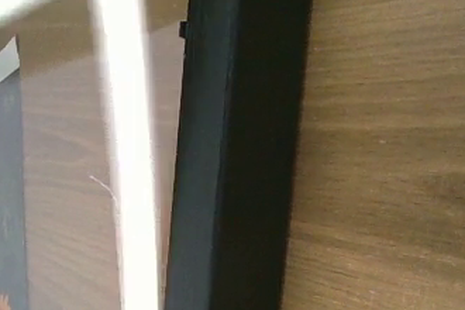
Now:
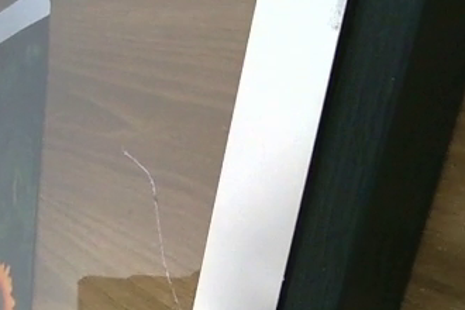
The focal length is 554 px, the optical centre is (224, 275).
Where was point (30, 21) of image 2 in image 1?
[4, 75]
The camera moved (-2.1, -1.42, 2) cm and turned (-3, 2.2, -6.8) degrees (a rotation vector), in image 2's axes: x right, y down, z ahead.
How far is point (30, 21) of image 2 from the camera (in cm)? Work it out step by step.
Match in image 1: (4, 75)
Lens distortion: small
Corrected for the turn = (4, 75) rotated by (3, -2.2, 6.8) degrees = (2, 11)
Disparity in x = 2 - 30 = -28 px
Pixels from centre = 2 - 224 = -222 px
Depth = (focal length * move right - pixels from centre * move ahead) / disparity = (554 * (-2.1) - (-222) * 2) / (-28) = (-1163.4 - (-444)) / (-28) = -719.4 / (-28) = 25.7 cm
